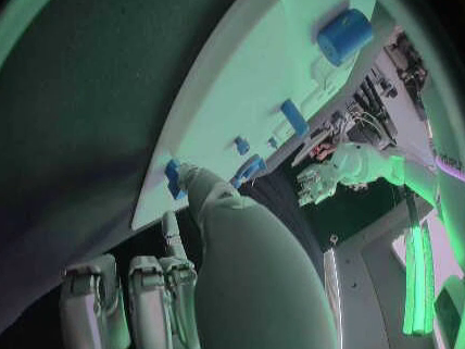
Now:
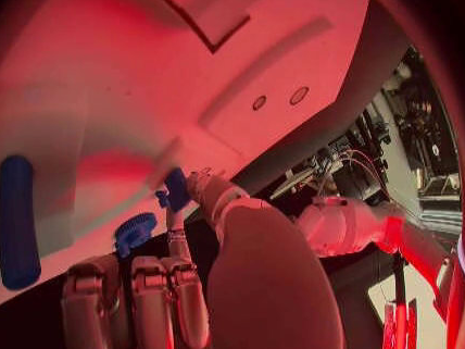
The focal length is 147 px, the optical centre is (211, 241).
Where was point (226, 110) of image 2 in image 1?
[310, 101]
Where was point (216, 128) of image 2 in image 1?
[305, 108]
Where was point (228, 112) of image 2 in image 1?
[310, 102]
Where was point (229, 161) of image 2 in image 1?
hidden
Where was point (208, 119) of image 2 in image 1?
[304, 104]
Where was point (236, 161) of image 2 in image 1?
hidden
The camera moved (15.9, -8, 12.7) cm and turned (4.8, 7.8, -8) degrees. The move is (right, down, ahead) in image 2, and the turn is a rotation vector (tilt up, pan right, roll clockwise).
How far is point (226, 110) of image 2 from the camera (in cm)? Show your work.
Match in image 1: (310, 101)
Lens distortion: too large to triangulate
Depth by eye: about 8.7 cm
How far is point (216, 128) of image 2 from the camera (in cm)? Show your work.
Match in image 1: (305, 108)
Lens distortion: too large to triangulate
Depth by eye: about 10.1 cm
